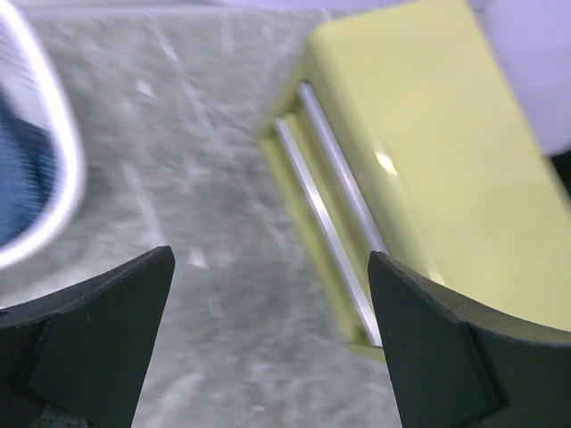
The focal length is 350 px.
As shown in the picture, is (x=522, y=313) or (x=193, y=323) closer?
(x=522, y=313)

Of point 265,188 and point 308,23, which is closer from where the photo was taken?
point 265,188

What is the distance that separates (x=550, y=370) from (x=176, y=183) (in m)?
0.36

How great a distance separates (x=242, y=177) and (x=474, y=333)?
1.131 feet

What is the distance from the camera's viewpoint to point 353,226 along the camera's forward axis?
31.7 cm

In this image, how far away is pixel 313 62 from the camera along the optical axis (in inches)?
10.29

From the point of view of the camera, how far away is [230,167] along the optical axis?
394 mm

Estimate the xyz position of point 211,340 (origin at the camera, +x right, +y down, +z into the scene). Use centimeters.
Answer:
(-7.3, 12.3, 34.7)

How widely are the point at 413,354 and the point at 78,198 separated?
33.5cm

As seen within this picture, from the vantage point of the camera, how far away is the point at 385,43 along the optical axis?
25.5 centimetres

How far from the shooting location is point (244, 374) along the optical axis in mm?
351

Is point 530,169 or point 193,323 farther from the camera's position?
point 193,323

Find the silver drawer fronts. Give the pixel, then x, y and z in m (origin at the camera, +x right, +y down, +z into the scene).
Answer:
[322,210], at (0.036, -0.005, 0.329)

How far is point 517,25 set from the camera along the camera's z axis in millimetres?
602

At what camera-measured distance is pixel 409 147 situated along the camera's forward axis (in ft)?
0.81

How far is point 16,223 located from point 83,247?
0.07 meters

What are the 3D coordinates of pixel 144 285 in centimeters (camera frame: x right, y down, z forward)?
(-4.8, 2.4, 12.0)

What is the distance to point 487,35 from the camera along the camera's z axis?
64.9 cm
